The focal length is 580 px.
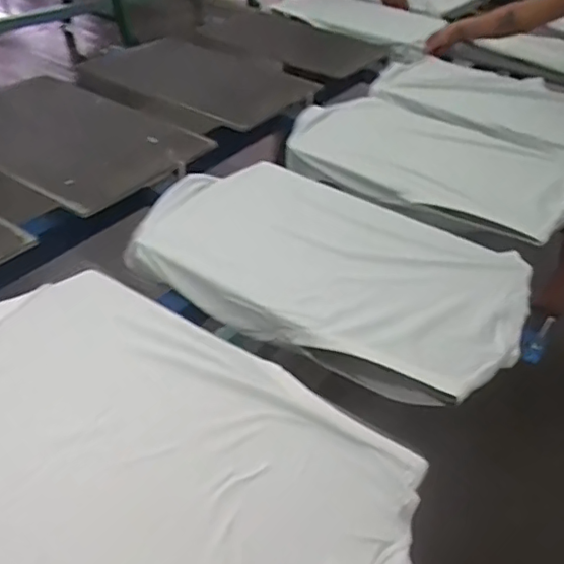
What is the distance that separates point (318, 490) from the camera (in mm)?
686

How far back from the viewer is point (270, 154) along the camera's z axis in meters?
1.385

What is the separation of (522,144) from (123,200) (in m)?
0.955

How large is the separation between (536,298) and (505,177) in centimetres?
96.6

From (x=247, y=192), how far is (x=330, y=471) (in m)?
0.670

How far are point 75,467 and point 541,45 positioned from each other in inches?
87.95

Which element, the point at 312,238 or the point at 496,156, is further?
the point at 496,156

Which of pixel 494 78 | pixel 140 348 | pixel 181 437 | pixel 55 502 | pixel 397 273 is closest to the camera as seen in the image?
pixel 55 502

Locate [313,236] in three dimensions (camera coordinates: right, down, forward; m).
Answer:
(0.060, -0.085, 1.105)

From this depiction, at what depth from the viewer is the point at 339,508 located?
67.3 centimetres

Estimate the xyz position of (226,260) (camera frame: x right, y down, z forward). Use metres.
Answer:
(-0.103, -0.041, 1.090)

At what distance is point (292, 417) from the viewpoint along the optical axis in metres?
0.750

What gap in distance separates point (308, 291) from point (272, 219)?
0.175m

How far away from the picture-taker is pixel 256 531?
0.642 m

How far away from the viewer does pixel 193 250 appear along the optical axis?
110.8cm

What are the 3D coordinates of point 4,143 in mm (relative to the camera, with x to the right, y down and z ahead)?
(-603, -301, 1269)

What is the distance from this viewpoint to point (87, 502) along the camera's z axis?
2.164 feet

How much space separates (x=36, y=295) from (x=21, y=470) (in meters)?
0.295

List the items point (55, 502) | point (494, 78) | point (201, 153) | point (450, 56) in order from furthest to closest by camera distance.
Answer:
point (450, 56)
point (494, 78)
point (201, 153)
point (55, 502)

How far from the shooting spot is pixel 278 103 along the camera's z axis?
1.711m

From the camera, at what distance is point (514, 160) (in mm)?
1427

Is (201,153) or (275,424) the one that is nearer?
(275,424)

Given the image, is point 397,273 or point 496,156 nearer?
point 397,273
